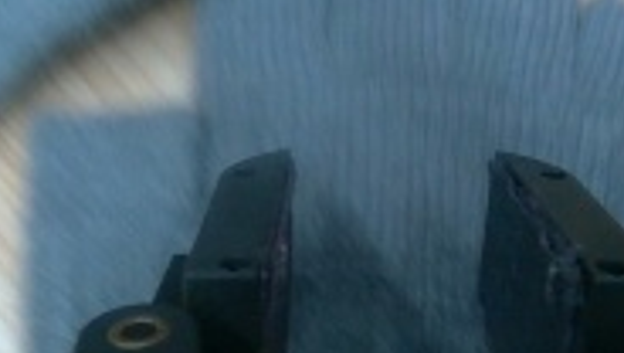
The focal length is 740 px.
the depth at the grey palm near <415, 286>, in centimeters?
approximately 10.1cm
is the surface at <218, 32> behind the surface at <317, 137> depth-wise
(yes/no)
yes
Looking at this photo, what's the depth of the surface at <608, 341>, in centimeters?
approximately 7.0cm
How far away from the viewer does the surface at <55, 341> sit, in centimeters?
approximately 10.9cm
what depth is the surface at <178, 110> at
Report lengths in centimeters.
approximately 12.1cm
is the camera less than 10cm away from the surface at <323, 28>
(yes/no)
no
